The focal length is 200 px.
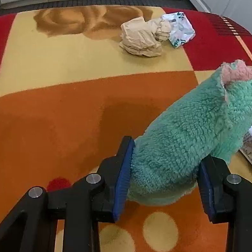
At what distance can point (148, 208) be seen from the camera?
162 millimetres

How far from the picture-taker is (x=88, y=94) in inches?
8.15

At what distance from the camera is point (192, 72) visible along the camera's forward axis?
0.773 feet

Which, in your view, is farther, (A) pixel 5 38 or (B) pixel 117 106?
(A) pixel 5 38

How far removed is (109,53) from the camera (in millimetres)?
236

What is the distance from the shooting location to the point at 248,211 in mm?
57

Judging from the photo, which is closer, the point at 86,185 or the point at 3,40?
the point at 86,185

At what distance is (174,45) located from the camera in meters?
0.247

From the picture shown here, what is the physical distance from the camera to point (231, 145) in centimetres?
9.4

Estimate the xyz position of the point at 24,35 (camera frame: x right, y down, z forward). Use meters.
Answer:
(-0.155, -0.122, 0.239)

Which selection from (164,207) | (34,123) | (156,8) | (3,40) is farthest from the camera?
(156,8)

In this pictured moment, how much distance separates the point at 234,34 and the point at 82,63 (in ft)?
0.901

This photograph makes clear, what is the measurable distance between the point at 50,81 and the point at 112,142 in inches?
3.93

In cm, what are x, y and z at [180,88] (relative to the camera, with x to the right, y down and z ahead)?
(6.5, -4.4, 22.3)

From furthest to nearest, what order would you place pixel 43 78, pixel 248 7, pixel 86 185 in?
pixel 248 7 > pixel 43 78 > pixel 86 185

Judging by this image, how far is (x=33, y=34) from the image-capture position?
240mm

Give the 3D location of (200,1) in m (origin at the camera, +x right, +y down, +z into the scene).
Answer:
(0.484, -0.840, 1.073)

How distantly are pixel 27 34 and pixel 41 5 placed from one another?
3.690 feet

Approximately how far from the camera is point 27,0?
39.69 inches

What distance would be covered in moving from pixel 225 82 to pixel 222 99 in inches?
0.45

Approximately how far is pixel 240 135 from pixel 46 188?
0.519 feet

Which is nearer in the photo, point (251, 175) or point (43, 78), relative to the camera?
point (251, 175)

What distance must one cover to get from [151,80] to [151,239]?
169 mm
